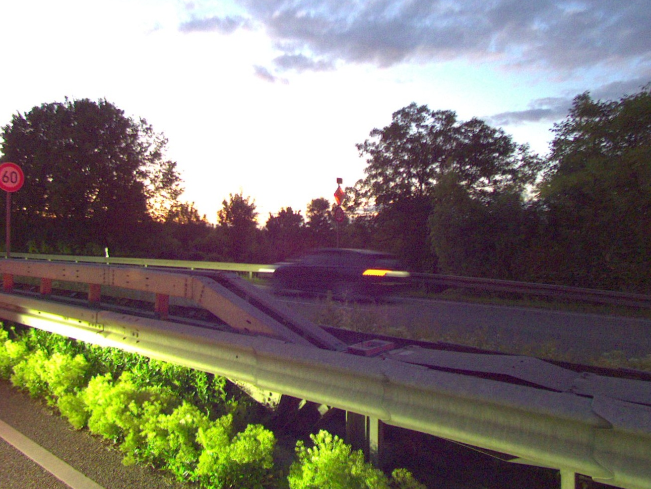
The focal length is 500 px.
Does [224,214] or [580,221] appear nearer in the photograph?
[580,221]

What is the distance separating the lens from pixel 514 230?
737 inches

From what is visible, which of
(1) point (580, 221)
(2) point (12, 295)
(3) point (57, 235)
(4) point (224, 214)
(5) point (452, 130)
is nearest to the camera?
(2) point (12, 295)

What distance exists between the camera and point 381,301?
13006mm

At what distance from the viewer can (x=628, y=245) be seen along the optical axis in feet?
55.2

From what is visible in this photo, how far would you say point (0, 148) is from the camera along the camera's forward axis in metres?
36.1

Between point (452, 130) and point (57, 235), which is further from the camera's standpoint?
point (57, 235)

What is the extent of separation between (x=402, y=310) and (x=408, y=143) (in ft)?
75.1

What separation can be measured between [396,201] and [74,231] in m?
23.5

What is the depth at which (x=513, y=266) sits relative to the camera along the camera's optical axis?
17921 millimetres

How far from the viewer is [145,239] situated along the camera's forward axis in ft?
121

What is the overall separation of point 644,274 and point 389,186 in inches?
761

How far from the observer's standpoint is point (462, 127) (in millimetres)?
35438

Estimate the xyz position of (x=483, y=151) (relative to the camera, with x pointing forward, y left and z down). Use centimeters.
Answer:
(3267, -1002, -582)

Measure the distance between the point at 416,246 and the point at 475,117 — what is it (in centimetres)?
934

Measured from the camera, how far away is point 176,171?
37469mm

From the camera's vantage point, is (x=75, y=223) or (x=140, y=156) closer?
(x=140, y=156)

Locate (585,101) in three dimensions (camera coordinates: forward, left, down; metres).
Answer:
(16.05, -8.02, -4.33)

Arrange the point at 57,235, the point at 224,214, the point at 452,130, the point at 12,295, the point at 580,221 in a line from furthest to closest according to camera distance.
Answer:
1. the point at 224,214
2. the point at 57,235
3. the point at 452,130
4. the point at 580,221
5. the point at 12,295

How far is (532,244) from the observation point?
17.9m

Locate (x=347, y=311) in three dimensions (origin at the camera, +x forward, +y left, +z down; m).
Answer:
(11.70, -0.49, 1.50)

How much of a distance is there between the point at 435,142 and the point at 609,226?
19626mm

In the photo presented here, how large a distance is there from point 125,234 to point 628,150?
96.9 feet
